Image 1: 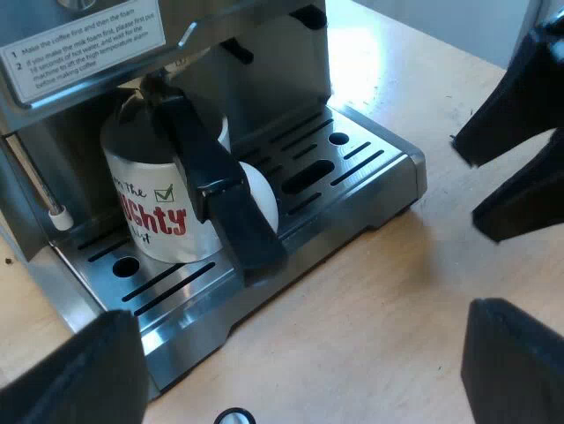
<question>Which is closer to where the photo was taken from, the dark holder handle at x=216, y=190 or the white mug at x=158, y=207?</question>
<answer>dark holder handle</answer>
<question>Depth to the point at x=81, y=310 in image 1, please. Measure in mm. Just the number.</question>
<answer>366</answer>
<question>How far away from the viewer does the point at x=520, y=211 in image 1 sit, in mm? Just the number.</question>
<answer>261</answer>
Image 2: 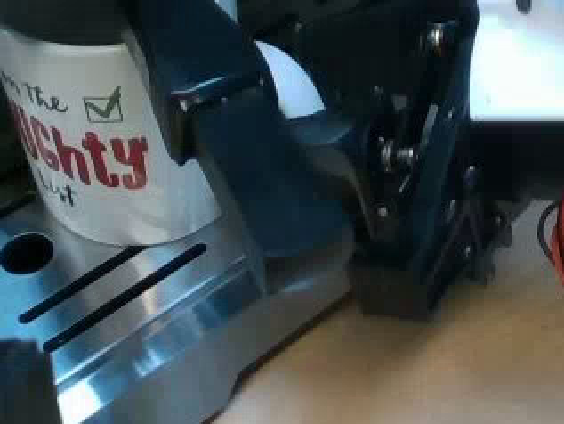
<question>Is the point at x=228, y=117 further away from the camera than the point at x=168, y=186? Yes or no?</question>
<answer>no</answer>
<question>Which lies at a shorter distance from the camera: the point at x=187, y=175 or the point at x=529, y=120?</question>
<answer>point at x=529, y=120</answer>
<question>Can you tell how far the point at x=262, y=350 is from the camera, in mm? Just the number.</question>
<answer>398</answer>
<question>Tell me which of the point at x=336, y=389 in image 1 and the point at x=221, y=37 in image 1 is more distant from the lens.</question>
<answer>point at x=336, y=389 in image 1</answer>
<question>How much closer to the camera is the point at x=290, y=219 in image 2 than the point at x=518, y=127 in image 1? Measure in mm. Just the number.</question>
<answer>79</answer>
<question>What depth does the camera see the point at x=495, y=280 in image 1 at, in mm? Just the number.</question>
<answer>450</answer>
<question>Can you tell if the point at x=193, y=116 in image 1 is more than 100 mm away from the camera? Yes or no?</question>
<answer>yes</answer>
